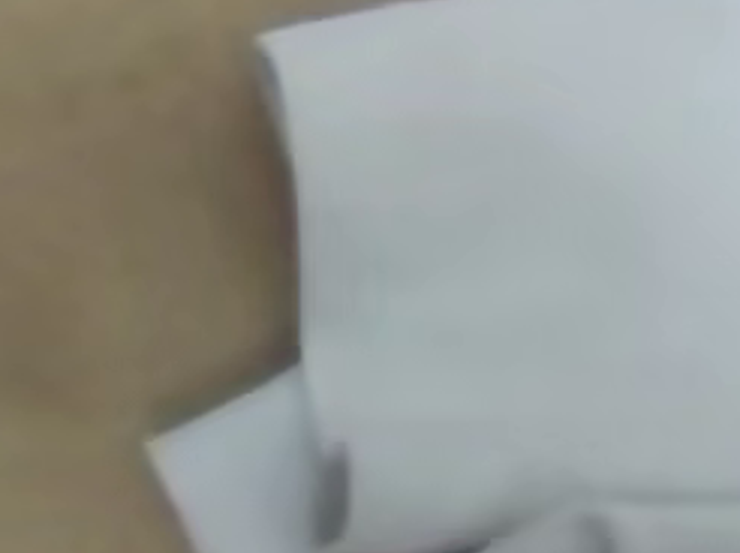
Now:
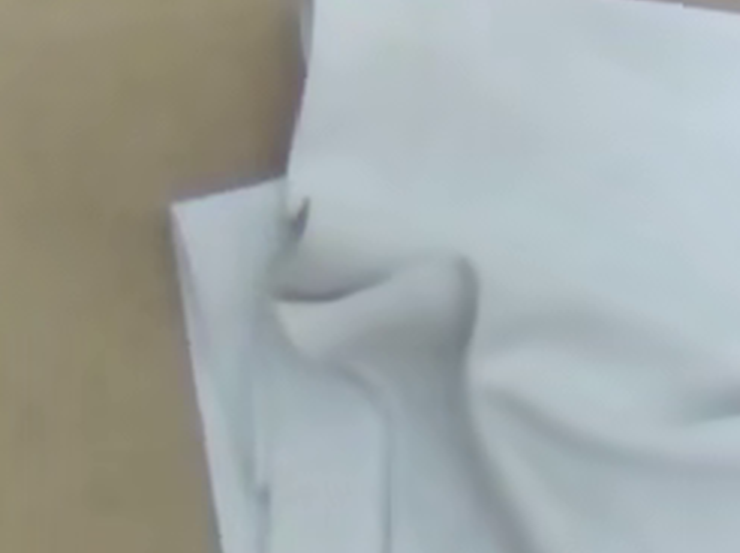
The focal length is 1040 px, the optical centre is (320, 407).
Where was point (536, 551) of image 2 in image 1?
out of view
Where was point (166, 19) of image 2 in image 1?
[77, 145]
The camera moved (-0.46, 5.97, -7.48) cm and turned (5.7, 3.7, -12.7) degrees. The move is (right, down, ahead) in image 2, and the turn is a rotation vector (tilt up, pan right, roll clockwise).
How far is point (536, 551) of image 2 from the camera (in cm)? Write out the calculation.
Match in image 1: out of view, so can't triangulate
Depth ≈ 24.5 cm
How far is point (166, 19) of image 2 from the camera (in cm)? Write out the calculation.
Match in image 1: (77, 145)
Lens distortion: too large to triangulate
Depth ≈ 24.3 cm
